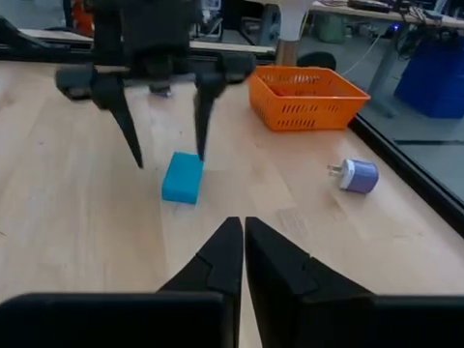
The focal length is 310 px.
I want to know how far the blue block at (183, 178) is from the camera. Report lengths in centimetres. 31.1 centimetres
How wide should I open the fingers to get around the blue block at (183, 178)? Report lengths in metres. 0.034 metres
